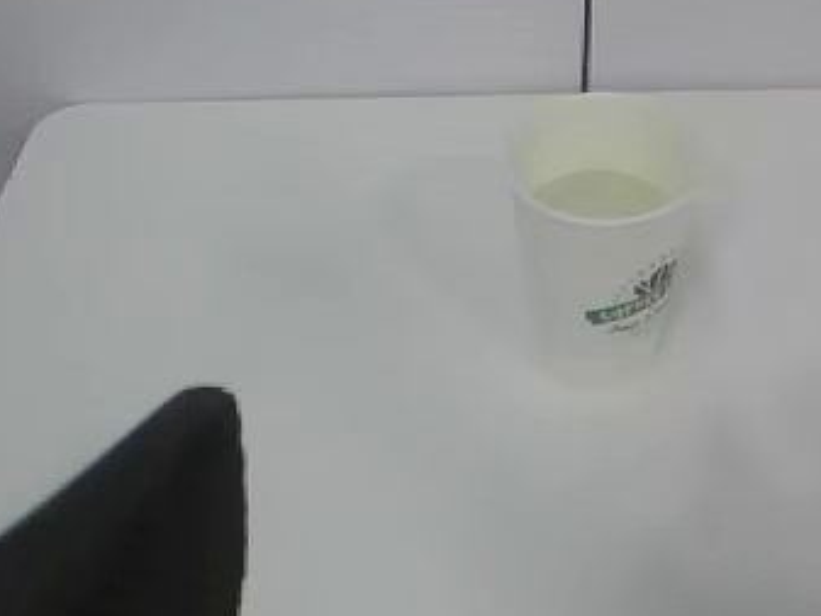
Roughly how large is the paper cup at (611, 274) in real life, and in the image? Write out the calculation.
Real span ≈ 12.4 cm
Opposite edges: (592, 96), (622, 375)
Apparent span = √((622 - 592)² + (375 - 96)²) = 281 px
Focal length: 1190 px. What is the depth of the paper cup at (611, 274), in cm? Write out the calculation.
Distance from the camera = focal length · real span / apparent span = 1190 · 12.4 / 281 = 52.5 cm
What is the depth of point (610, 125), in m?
0.527
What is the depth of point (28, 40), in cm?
70.2
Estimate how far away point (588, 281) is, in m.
0.481
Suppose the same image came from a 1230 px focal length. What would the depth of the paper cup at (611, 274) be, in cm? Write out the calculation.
Distance from the camera = focal length · real span / apparent span = 1230 · 12.4 / 281 = 54.3 cm
